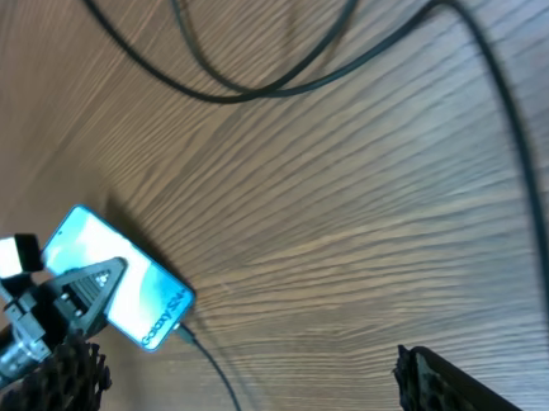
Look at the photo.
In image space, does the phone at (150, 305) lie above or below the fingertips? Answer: above
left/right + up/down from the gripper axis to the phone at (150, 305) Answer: left: 4.3 inches and down: 7.2 inches
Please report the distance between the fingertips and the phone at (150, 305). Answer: 13.4 inches
